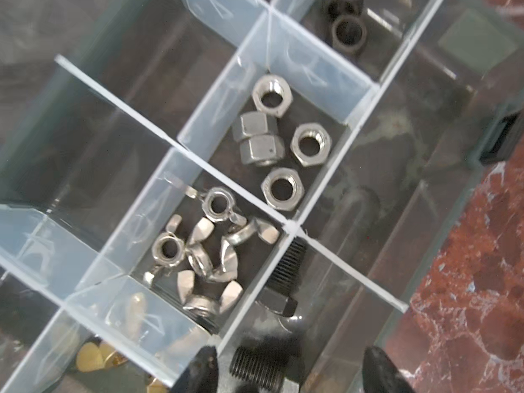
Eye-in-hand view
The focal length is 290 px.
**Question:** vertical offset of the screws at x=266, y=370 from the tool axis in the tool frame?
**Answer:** You need 7.0 cm down.

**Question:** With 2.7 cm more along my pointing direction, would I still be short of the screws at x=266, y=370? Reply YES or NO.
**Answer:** YES.

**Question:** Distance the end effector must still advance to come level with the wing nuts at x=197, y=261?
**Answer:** I'd say 7.0 cm.

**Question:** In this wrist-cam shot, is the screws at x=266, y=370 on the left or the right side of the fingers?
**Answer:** I'd say left.

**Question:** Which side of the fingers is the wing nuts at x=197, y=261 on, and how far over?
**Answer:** It comes to 4.9 cm left.

